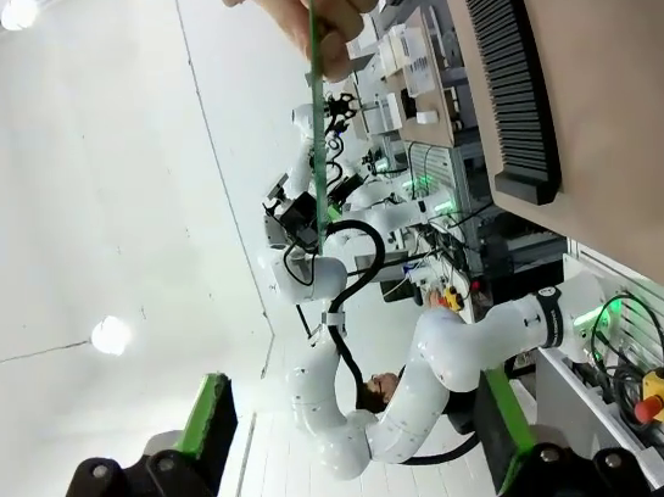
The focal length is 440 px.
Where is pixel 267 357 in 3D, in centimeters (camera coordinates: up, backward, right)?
(-133.8, -523.1, -79.7)

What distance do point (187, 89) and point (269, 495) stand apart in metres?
4.303

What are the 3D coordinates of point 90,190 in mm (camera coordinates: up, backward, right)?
(707, -4723, -2924)

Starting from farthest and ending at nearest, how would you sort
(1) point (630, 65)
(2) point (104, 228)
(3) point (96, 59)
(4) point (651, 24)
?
1. (2) point (104, 228)
2. (3) point (96, 59)
3. (1) point (630, 65)
4. (4) point (651, 24)

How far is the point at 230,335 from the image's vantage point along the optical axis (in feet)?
18.537

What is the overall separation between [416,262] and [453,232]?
0.892 m

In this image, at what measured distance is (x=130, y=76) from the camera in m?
4.491

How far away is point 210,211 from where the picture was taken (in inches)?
202.54

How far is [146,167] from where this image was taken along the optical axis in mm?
4826

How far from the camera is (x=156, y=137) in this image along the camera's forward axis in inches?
187.38

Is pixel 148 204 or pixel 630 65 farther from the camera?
pixel 148 204

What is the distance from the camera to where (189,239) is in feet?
16.992

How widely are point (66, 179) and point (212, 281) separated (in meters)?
2.280

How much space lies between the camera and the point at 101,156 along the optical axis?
4.653m

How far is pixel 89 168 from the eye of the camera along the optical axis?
183.10 inches

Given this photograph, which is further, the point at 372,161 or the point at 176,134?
the point at 176,134

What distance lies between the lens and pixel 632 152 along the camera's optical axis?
42.0cm

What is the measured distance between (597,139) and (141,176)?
5.127 metres

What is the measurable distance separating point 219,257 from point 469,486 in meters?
3.875

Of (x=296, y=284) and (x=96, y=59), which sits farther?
(x=96, y=59)

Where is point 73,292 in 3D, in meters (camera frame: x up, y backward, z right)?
(-0.567, -4.996, -3.365)

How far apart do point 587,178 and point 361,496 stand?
3031 mm

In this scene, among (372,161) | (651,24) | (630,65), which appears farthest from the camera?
(372,161)
